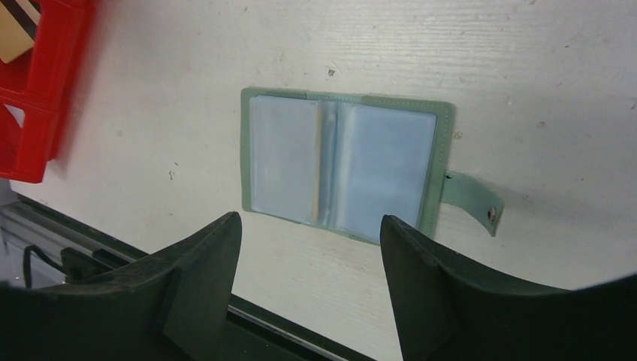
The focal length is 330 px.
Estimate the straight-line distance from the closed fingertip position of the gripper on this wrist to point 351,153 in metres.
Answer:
0.092

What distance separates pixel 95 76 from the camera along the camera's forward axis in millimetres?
347

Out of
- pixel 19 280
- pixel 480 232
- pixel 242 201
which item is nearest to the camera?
pixel 480 232

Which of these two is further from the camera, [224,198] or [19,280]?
[19,280]

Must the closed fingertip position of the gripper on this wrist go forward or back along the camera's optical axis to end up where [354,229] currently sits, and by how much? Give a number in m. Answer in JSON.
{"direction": "forward", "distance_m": 0.095}

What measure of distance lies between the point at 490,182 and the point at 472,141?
0.028 meters

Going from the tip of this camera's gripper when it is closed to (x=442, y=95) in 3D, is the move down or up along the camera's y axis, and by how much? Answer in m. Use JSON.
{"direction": "up", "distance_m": 0.070}

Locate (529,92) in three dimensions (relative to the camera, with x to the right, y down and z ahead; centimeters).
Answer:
(11.8, -4.9, 17.9)

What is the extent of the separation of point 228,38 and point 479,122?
0.643 feet

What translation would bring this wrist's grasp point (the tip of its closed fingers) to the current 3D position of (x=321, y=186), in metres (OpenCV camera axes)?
(0.007, -0.013, 0.097)

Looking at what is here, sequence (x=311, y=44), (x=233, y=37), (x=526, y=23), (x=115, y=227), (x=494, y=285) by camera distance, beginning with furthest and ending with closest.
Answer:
(x=115, y=227) → (x=233, y=37) → (x=311, y=44) → (x=526, y=23) → (x=494, y=285)

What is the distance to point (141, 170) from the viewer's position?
350mm

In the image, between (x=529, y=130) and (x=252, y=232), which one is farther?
(x=252, y=232)

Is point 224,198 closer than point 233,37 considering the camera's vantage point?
No

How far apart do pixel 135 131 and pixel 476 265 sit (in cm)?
35.0

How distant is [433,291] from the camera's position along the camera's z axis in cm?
8.2

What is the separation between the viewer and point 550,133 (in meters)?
0.179

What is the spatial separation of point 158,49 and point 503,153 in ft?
0.969

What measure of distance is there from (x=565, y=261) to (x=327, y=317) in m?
0.180

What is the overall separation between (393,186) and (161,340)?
0.175 m

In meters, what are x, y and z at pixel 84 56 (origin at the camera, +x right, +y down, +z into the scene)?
(-0.249, -0.132, 0.346)

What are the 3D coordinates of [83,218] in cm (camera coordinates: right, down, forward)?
(-31.1, 5.2, 43.2)

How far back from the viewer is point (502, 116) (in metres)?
0.187

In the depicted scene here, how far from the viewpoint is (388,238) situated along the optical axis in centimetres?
13.1

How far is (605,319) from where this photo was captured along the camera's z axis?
0.038 m

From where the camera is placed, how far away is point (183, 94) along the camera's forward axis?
0.295m

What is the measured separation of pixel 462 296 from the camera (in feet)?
0.220
